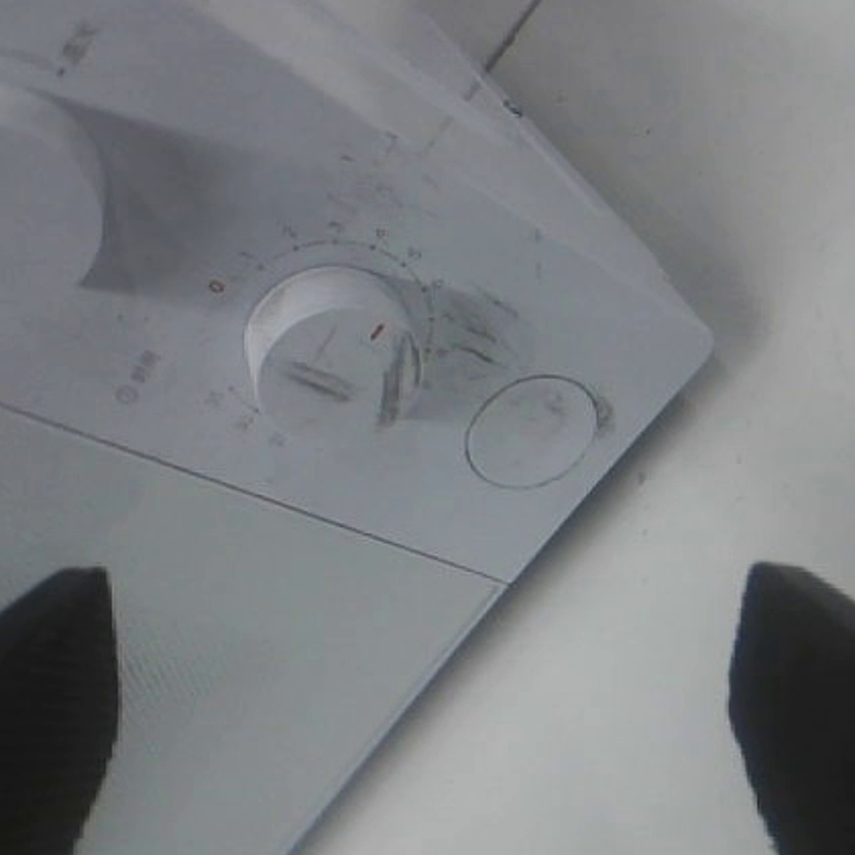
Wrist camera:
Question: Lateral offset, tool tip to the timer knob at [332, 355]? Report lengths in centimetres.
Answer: left by 1.7

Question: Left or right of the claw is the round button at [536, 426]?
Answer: right

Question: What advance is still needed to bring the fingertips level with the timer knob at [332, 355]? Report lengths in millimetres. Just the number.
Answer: 103

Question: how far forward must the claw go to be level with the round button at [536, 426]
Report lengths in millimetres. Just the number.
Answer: 138

